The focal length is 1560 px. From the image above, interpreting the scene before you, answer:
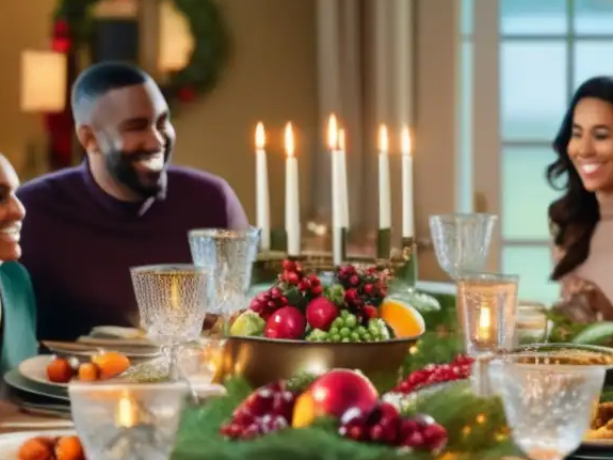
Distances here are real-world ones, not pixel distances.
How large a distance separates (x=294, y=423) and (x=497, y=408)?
204mm

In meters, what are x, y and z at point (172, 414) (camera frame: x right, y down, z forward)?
(-0.11, 0.15, 1.30)

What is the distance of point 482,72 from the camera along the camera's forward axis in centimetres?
480

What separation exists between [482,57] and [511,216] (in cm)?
51

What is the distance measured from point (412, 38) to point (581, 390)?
11.7ft

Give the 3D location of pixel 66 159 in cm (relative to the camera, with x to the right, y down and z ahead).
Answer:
(-86, -25, 567)

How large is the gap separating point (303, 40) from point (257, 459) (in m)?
4.37

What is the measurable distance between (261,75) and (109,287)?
2.30 m

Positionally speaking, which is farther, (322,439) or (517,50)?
(517,50)

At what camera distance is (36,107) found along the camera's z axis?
5.45 meters

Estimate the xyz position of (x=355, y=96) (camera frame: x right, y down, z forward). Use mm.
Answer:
(157, -424, 5007)

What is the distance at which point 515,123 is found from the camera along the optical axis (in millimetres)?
4843

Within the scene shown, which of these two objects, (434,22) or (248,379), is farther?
(434,22)

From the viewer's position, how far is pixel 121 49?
18.3 ft

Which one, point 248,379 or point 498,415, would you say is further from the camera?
point 248,379

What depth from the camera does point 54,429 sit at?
7.18 feet

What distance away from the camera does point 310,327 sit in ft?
6.98

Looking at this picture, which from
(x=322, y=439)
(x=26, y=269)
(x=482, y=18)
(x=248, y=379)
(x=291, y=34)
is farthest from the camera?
(x=291, y=34)

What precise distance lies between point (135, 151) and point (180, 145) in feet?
7.09

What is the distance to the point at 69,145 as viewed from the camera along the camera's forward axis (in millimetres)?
5675

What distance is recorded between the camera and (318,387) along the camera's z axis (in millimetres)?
1577

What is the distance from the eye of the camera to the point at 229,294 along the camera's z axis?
2.30 meters

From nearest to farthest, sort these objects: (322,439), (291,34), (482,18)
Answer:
(322,439) < (482,18) < (291,34)
